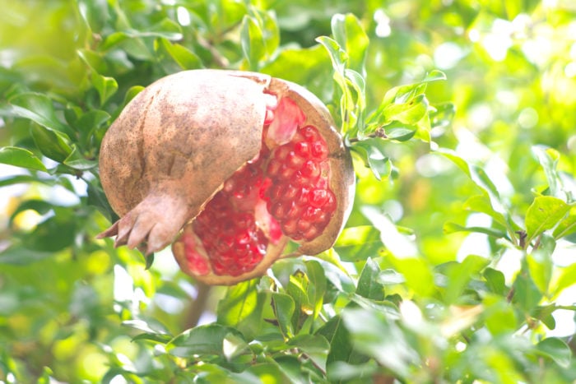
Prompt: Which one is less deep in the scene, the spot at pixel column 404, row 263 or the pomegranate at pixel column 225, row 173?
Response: Going with the spot at pixel column 404, row 263.

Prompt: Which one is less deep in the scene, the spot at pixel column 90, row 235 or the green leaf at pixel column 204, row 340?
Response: Going with the green leaf at pixel column 204, row 340.

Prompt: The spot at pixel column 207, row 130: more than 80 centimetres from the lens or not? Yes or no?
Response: No

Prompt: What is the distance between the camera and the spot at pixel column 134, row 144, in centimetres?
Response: Somewhere near 38.7 centimetres.

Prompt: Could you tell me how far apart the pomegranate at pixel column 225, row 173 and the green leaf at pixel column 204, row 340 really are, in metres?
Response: Just about 0.061 metres.

